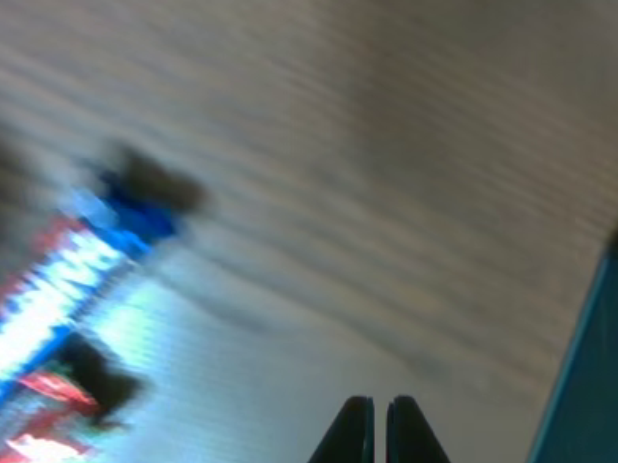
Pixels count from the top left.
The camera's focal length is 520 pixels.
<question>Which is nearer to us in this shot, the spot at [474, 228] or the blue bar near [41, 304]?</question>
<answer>The blue bar near [41, 304]</answer>
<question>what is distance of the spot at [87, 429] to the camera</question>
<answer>20.7 centimeters</answer>
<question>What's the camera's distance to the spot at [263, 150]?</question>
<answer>20.5 centimeters</answer>
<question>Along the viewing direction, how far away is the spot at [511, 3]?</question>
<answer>20.3 centimeters</answer>
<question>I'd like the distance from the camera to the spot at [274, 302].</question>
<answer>21.6 centimeters</answer>
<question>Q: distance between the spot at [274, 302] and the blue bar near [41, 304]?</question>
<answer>8.2 centimeters</answer>
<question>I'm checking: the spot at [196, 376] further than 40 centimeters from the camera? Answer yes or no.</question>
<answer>No</answer>
